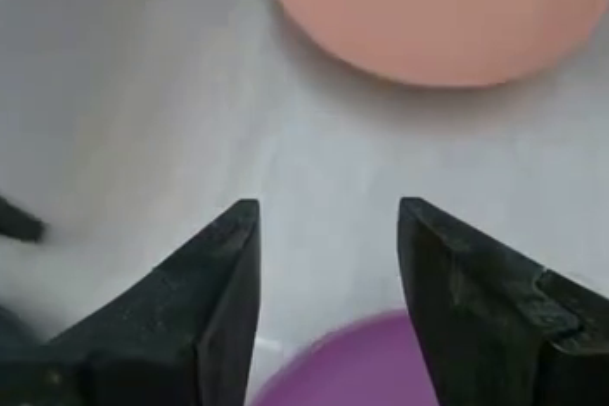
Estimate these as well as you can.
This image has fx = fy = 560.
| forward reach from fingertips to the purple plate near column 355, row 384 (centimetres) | 9.7 |
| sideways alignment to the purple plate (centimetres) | right: 1.9 |
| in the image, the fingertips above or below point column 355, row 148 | below |
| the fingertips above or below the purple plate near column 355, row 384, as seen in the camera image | above |
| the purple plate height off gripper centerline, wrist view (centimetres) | down: 13.8 |
